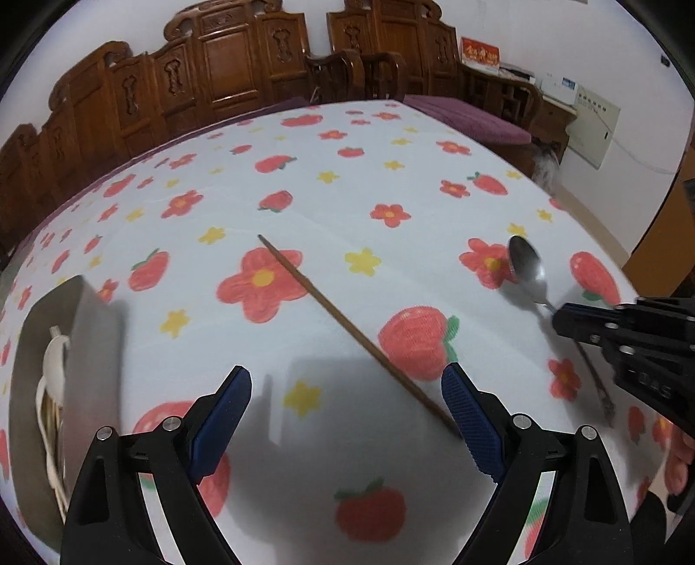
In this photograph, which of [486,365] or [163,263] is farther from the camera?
[163,263]

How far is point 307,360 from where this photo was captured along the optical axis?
0.152 meters

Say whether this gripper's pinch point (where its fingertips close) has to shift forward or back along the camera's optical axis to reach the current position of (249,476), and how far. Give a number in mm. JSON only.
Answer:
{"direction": "back", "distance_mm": 20}

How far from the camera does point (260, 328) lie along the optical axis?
0.540 ft

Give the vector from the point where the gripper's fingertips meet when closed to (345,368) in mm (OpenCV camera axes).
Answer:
(-1, 7, 18)

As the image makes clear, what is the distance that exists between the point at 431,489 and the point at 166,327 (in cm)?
20.1

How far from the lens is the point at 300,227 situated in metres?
0.221

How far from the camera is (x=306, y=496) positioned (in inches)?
4.15

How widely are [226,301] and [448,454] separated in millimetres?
172

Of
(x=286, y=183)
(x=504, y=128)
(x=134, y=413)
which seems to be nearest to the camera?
(x=134, y=413)

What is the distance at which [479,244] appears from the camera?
8.17 inches

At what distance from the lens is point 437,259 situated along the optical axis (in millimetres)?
197

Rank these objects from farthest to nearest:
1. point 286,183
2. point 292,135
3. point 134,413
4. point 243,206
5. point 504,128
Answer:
point 504,128
point 292,135
point 286,183
point 243,206
point 134,413

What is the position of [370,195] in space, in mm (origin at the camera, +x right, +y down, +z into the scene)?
(23, -98, 249)

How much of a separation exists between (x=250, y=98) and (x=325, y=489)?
124.4 cm

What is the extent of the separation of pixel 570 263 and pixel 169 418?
0.320 m

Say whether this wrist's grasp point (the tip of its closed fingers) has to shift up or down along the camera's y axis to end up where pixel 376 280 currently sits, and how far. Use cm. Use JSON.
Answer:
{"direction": "up", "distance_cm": 4.6}

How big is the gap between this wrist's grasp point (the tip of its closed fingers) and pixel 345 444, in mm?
43

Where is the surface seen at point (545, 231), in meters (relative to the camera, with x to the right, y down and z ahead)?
(0.214, -0.069, 0.223)

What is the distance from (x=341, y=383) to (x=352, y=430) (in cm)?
2.7

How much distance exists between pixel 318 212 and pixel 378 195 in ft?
0.207

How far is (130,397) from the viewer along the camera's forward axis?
0.130 meters

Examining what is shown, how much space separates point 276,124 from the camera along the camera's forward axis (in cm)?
40.9

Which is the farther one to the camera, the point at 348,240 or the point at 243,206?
the point at 243,206

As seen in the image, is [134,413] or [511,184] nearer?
[134,413]

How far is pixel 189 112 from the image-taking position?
0.778 metres

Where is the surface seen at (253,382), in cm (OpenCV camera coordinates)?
(-5.5, 5.0, 14.3)
